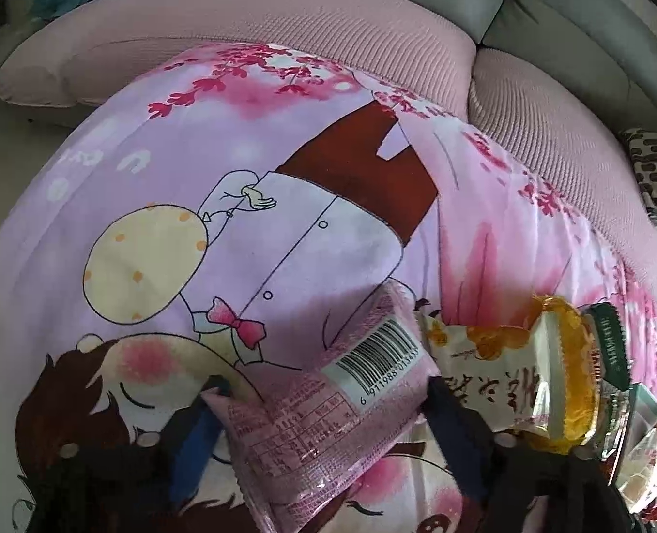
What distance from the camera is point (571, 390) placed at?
0.102m

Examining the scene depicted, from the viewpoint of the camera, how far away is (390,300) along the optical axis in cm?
12.4

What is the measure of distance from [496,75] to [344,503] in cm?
60.9

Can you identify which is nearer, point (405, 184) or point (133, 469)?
point (133, 469)

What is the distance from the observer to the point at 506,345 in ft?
0.378

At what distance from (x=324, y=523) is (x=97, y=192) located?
0.700ft

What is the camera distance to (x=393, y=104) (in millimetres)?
212

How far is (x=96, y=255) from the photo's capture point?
0.117 meters

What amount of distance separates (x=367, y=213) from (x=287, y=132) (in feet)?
0.245

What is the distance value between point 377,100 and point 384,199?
0.109m

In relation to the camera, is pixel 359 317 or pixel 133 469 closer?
pixel 133 469

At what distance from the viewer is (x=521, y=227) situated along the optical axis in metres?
0.186

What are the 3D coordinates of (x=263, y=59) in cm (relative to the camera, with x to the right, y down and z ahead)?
(-5.6, -18.9, 21.5)

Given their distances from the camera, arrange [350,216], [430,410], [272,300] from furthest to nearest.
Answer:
1. [350,216]
2. [272,300]
3. [430,410]

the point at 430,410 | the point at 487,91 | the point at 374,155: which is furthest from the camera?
the point at 487,91

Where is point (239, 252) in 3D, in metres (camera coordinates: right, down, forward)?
(-0.040, -0.007, 0.130)

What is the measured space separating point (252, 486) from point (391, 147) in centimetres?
19.8

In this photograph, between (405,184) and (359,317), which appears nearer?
(359,317)

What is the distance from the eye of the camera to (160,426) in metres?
0.097

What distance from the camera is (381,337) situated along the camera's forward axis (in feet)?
0.358

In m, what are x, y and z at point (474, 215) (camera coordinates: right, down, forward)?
(0.094, -0.035, 0.174)

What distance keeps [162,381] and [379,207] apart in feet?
0.444

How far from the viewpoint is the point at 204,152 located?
15.4 centimetres
